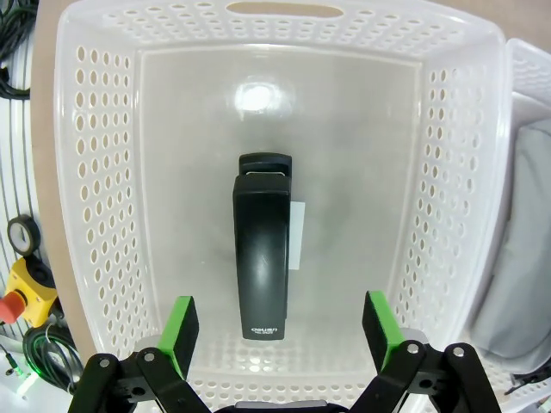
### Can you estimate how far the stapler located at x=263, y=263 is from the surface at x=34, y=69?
About 231 mm apart.

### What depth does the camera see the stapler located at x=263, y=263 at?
It's about 169 mm away.

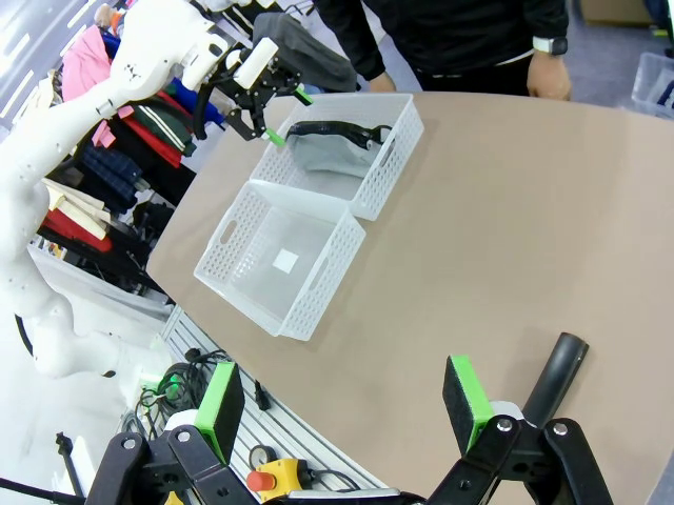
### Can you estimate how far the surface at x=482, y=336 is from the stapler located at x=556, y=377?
About 118 mm apart.

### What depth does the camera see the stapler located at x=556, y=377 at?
It's about 318 mm away.

